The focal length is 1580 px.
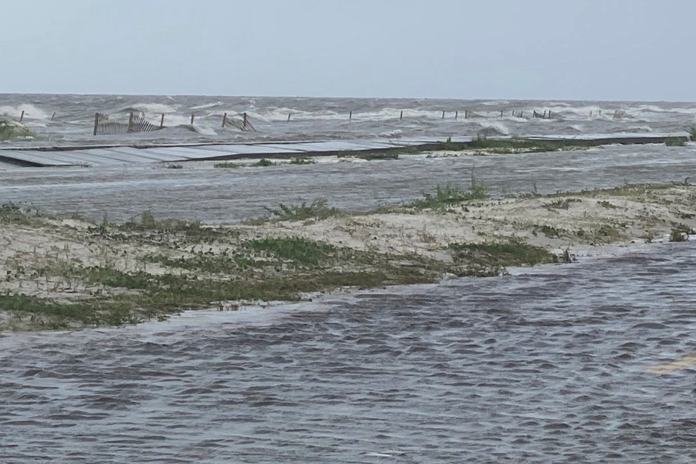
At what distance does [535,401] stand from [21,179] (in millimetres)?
33176

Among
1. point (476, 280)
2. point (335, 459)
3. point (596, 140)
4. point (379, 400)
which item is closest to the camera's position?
point (335, 459)

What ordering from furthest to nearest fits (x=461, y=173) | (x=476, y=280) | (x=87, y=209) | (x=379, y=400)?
(x=461, y=173) > (x=87, y=209) > (x=476, y=280) > (x=379, y=400)

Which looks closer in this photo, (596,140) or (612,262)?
(612,262)

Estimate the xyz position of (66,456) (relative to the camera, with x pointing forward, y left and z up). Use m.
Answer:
(8.40, 1.47, -1.18)

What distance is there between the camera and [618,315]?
45.3ft

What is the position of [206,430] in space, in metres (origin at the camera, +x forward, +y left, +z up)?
(9.04, 0.80, -1.12)

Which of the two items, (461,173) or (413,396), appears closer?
(413,396)

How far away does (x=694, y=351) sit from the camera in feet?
38.2

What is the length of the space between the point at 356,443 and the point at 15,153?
4579cm

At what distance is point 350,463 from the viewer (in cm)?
813

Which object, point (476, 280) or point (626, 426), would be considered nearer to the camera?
point (626, 426)

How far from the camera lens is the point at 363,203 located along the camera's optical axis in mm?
31488

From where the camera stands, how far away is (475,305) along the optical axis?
14.9 metres

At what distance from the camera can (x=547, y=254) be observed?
1939cm

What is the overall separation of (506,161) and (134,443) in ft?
146

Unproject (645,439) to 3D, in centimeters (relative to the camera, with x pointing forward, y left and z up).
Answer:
(856, -162, -113)

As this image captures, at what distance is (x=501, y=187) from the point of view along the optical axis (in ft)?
123

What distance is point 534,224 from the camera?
22116 mm

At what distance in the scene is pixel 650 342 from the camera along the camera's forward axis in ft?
39.8

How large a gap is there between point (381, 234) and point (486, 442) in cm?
1155

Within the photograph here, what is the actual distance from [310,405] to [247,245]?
8.93 metres

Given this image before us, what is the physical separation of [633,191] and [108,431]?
20.7m
